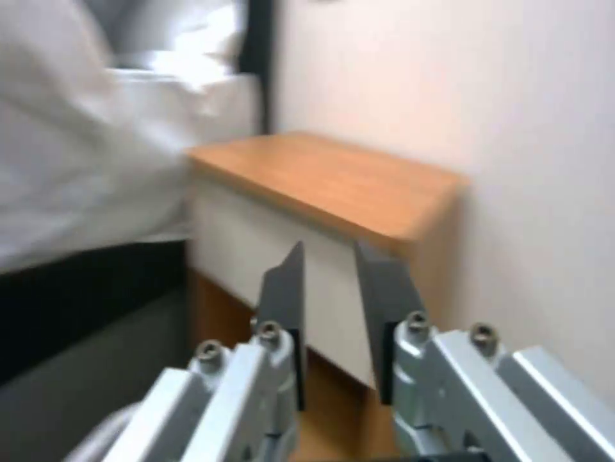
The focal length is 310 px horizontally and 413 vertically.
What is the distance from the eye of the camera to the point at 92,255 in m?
0.494

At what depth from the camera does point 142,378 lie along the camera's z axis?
636 mm

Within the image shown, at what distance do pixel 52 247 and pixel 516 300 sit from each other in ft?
2.434

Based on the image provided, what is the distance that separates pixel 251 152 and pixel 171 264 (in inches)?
9.48

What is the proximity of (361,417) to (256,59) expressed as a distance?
0.645 meters

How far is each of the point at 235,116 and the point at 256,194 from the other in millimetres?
304

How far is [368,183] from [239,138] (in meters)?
0.357

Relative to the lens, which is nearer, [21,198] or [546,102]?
[21,198]

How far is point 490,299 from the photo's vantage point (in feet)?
1.972

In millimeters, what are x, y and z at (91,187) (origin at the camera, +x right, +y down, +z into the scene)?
(-288, -44, 409)

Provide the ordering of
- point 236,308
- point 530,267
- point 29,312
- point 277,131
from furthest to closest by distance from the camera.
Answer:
1. point 277,131
2. point 236,308
3. point 530,267
4. point 29,312

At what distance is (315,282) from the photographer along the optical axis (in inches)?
16.16

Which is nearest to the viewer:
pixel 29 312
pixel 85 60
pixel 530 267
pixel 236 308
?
pixel 85 60

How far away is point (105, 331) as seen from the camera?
1.800 feet

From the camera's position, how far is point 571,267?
20.32 inches

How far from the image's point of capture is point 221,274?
533mm

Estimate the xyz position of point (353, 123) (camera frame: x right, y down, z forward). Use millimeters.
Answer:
(100, -180, 694)

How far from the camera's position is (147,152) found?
0.522 m

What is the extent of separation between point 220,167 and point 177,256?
23.8 cm

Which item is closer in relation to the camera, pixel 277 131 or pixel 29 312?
pixel 29 312

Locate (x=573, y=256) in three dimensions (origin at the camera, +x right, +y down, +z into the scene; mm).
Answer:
(437, 32, 512)

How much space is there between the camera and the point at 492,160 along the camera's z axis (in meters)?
0.551

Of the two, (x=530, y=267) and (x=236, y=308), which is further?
(x=236, y=308)
